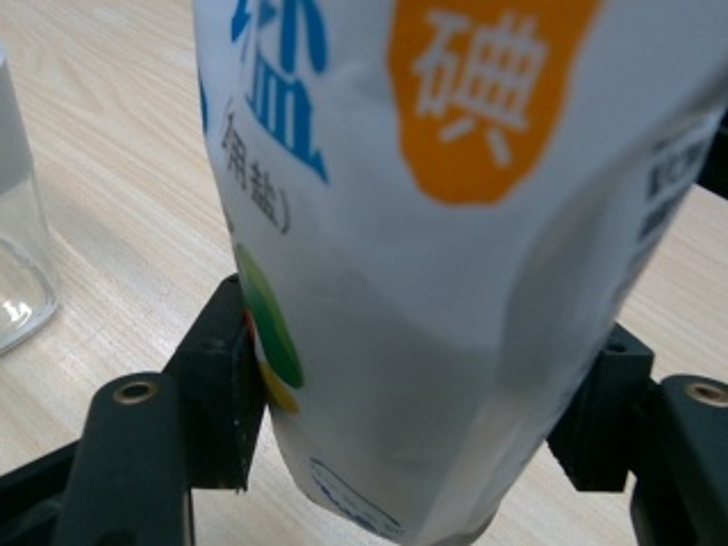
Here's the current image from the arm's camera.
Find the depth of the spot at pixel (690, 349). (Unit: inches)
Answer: About 11.4 in from the camera.
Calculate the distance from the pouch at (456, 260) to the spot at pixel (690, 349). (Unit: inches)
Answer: About 12.0 in, straight-line.
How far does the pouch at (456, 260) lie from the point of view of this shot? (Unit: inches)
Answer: Its depth is about 1.9 in.
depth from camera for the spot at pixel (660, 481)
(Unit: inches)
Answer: Approximately 2.7 in.
